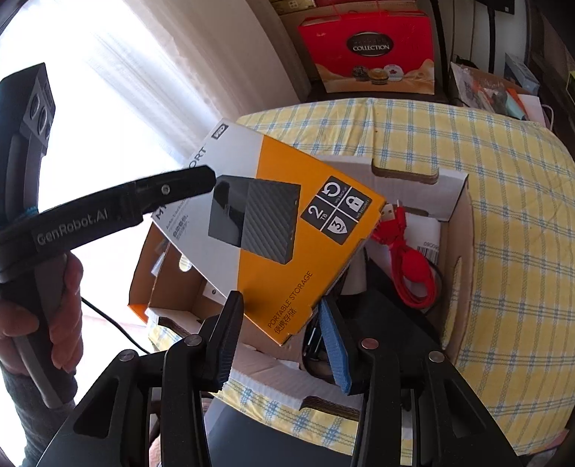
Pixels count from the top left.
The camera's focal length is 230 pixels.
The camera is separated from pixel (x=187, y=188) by 12.0 cm.
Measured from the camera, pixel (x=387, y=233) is 16.4 cm away.
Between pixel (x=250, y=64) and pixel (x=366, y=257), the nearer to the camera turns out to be pixel (x=366, y=257).
